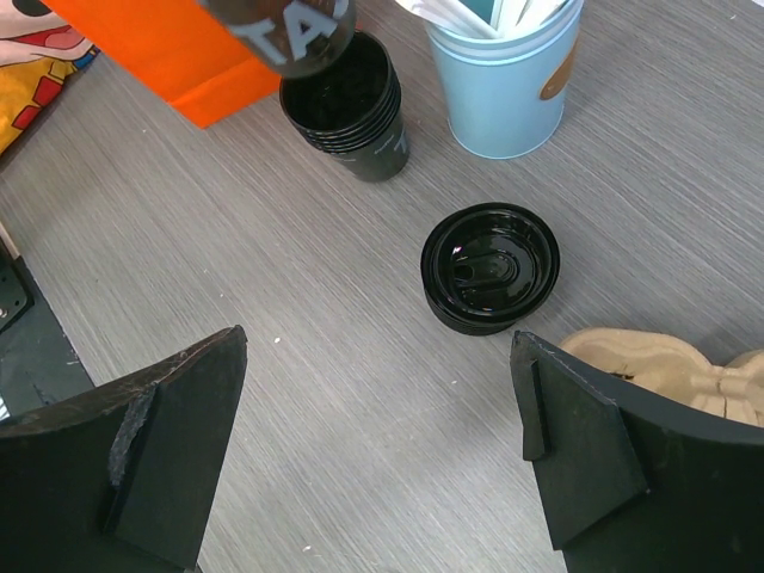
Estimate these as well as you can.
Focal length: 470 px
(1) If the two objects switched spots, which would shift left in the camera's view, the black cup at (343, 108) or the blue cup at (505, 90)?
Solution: the blue cup
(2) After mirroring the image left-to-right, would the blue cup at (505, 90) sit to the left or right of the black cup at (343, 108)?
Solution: left
